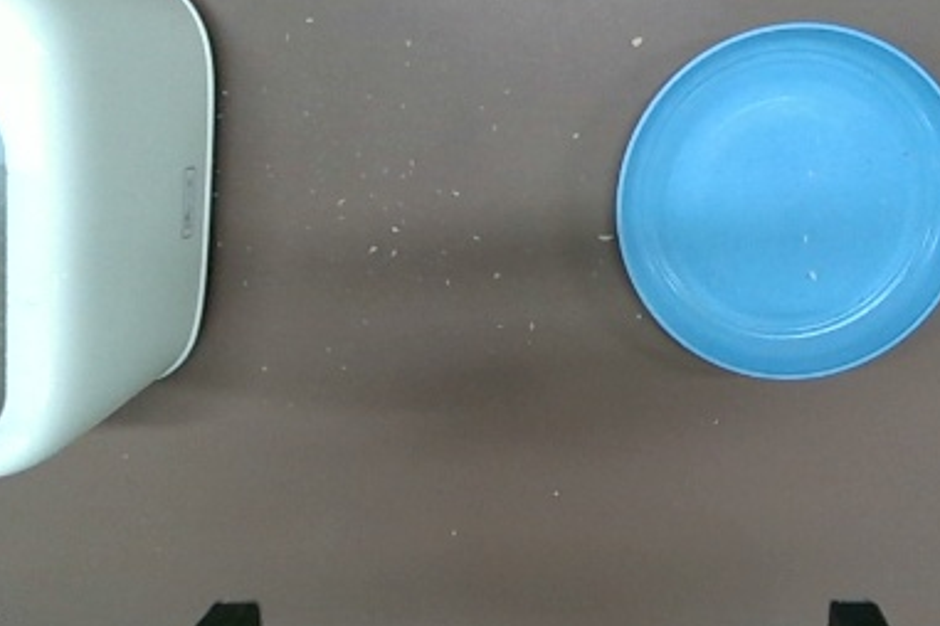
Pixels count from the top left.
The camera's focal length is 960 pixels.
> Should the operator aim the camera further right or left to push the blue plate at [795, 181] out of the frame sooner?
left
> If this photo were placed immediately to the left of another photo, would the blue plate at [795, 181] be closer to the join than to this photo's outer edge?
yes
